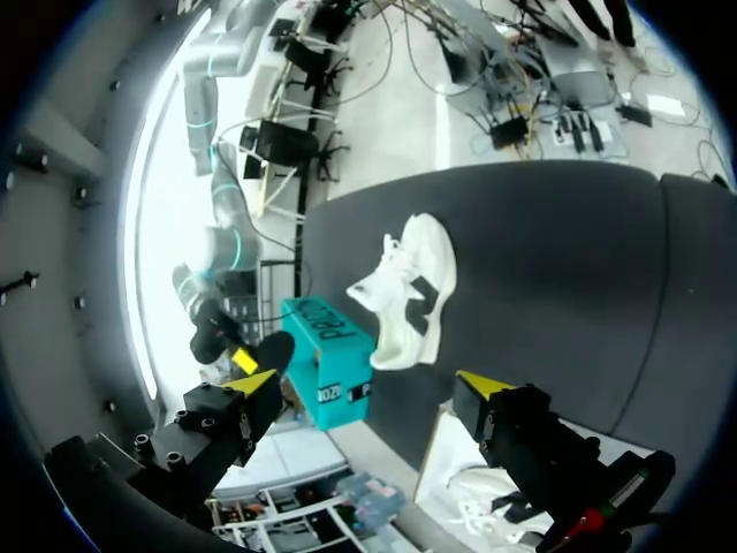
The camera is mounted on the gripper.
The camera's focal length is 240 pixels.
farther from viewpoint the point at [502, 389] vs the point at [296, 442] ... point at [296, 442]
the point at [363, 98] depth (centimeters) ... 197
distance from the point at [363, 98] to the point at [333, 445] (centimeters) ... 426
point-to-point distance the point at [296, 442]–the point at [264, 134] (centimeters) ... 371
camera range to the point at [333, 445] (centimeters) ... 282
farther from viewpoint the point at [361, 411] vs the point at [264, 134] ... point at [264, 134]
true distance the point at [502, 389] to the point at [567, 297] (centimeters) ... 27
